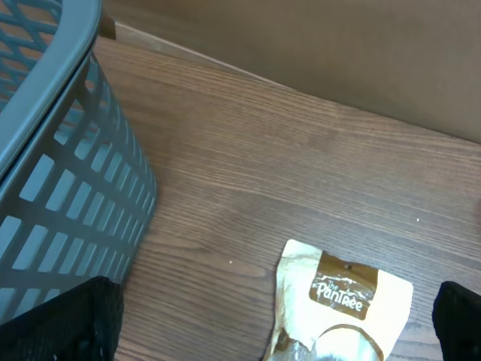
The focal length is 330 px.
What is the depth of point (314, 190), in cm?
42.5
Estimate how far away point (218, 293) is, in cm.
37.8
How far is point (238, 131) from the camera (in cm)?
45.4
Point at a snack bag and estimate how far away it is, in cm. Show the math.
Location: (344, 301)
Opposite edges: (275, 299), (407, 319)
Span in the image = √((407 - 275)² + (319 - 299)²) = 134 px
True span ≈ 14.9 cm
Depth = focal length × true span / span in the image = 330 × 14.9 / 134 = 36.7 cm
